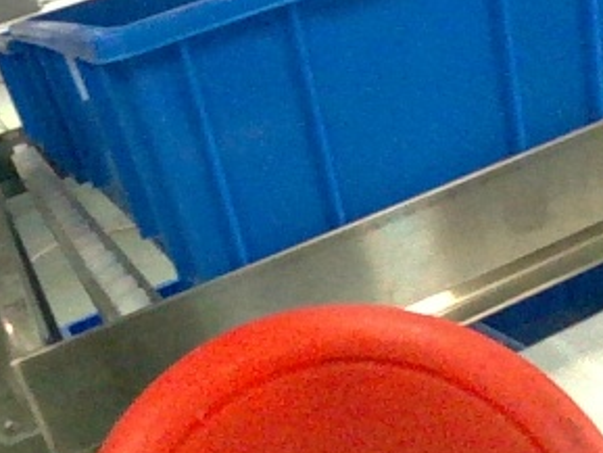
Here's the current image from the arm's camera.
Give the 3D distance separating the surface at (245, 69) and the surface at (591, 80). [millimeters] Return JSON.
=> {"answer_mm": 243}
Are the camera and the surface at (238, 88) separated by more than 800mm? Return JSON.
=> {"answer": false}
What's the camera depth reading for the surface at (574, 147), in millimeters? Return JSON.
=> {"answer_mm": 562}
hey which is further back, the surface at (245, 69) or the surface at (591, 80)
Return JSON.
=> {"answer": "surface at (591, 80)"}
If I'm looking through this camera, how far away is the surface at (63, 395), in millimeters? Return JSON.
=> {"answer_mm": 473}
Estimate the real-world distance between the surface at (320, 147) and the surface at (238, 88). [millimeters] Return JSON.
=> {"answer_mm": 60}
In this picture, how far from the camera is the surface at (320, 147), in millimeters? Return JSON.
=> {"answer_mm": 504}
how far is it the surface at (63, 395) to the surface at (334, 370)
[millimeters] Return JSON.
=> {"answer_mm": 439}
